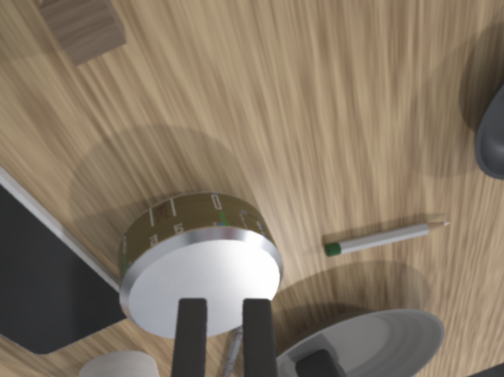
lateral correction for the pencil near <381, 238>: Right.
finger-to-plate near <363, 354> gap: 30.0 cm.
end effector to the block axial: 6.8 cm.
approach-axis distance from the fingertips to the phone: 6.4 cm.
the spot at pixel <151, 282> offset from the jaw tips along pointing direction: 5.2 cm.
